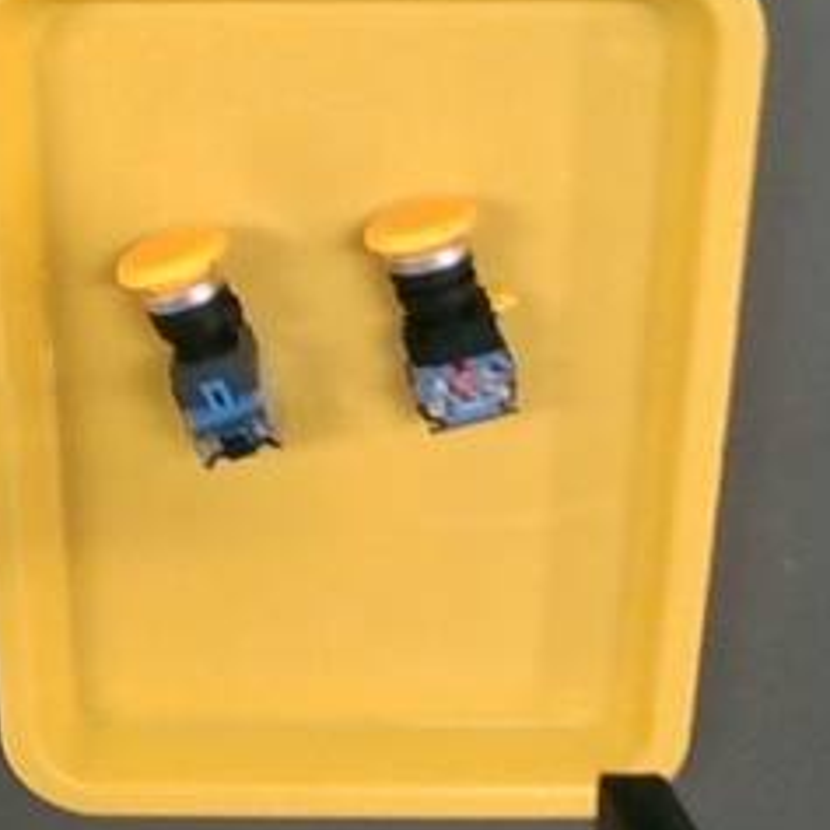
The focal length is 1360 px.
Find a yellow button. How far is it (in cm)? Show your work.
Pixel: (169, 260)
Endpoints: (117, 279), (227, 243)
Apparent span = √((227 − 117)² + (279 − 243)²) = 116 px
Actual span ≈ 3.9 cm
Distance = focal length × actual span / apparent span = 1360 × 3.9 / 116 = 45.7 cm
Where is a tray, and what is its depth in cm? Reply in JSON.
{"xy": [379, 618], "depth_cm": 53.6}
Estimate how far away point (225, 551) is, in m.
0.527
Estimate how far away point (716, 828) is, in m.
0.565
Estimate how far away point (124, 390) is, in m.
0.506
